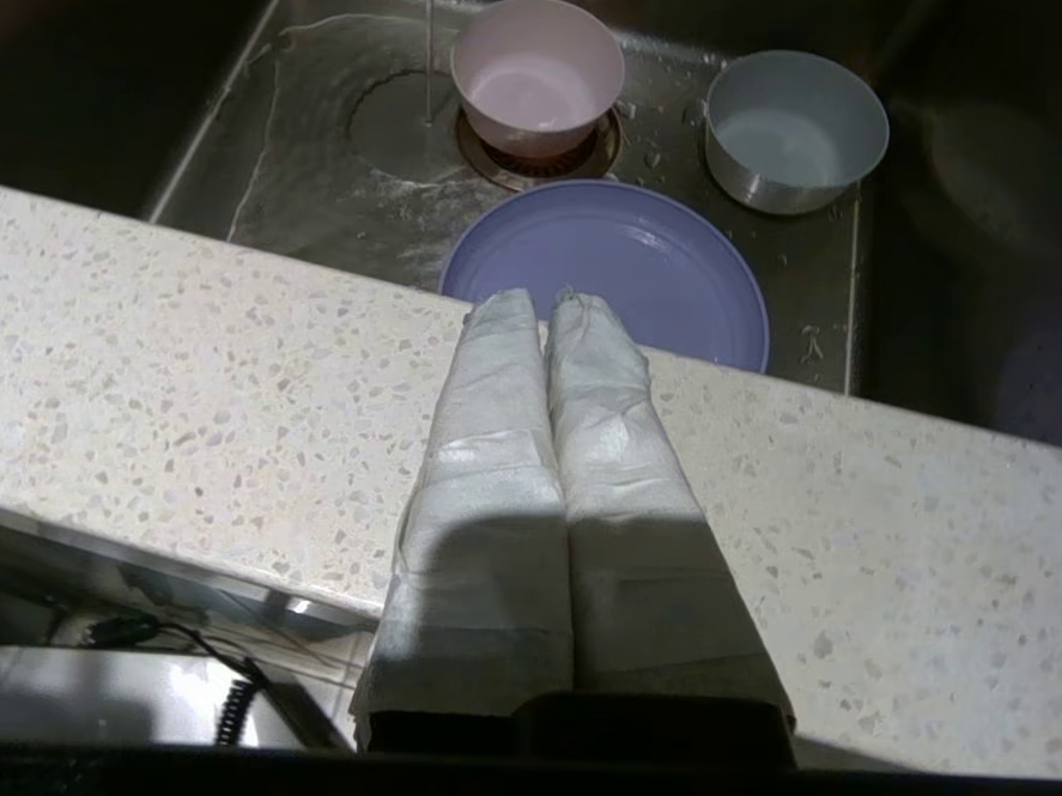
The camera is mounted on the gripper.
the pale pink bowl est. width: 11.7 cm
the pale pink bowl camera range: 57.9 cm
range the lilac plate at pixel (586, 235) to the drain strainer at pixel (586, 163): 8.3 cm
